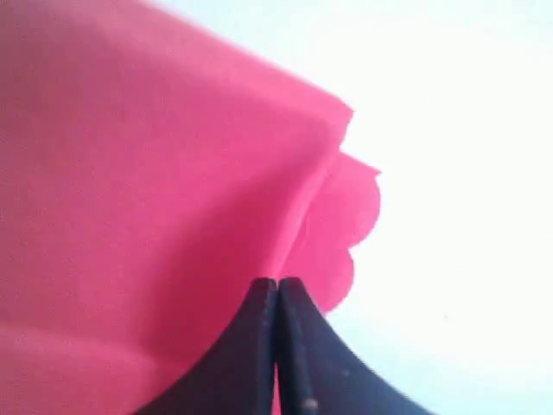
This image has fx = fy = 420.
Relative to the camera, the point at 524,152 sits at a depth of 27.1 centimetres.
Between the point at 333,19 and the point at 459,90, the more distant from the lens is the point at 459,90.
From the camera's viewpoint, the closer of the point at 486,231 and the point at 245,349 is the point at 245,349.
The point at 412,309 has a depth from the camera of 24.4 centimetres.
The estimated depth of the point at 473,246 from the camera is 26.0 centimetres.
